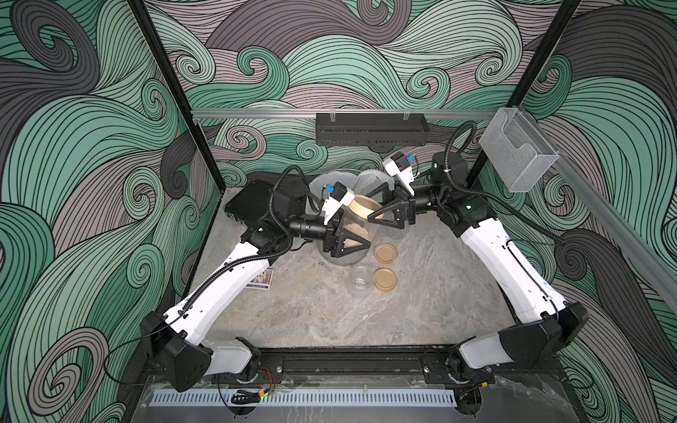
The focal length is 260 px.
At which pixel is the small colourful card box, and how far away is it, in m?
(263, 281), 0.911 m
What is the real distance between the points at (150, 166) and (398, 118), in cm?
85.7
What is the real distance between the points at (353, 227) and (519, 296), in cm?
35.0
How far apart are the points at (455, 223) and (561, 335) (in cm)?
22.6
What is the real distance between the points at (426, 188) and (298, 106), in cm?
63.0
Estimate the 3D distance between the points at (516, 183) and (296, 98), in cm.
80.0
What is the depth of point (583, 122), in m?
0.699
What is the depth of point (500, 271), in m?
0.459
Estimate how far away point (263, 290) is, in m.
0.905
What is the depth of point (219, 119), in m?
1.009
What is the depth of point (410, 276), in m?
0.946
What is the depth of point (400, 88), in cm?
91.8
